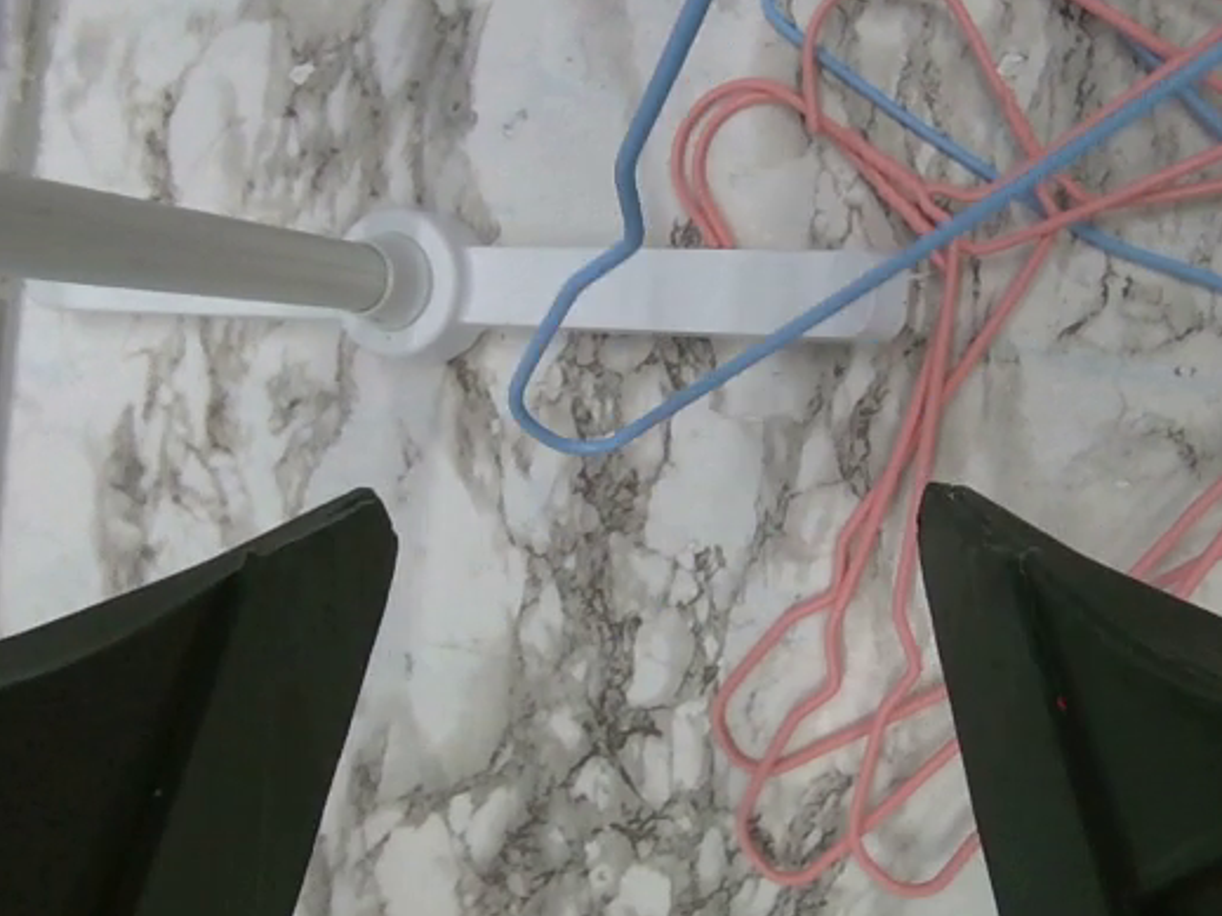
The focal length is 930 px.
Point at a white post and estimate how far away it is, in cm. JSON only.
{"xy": [1, 222], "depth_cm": 19.6}
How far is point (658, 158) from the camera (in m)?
0.341
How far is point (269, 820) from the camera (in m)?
0.105
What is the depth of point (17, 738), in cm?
6.7
